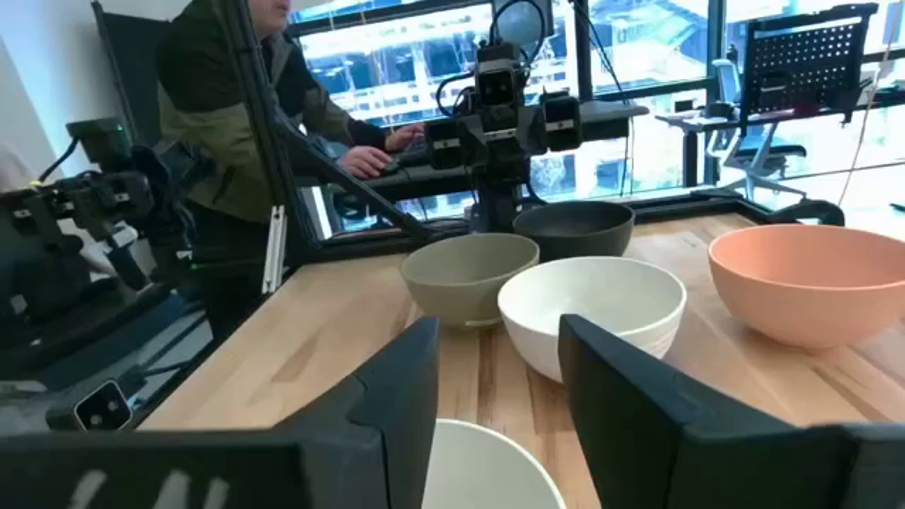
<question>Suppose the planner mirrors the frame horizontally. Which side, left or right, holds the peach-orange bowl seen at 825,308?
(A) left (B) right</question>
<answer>(A)</answer>
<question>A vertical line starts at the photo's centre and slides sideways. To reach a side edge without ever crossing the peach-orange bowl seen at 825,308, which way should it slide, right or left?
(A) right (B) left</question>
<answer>(B)</answer>
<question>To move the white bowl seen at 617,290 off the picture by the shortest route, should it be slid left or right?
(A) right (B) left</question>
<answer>(A)</answer>
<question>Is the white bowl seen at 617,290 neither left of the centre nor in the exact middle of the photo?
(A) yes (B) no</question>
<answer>(A)</answer>
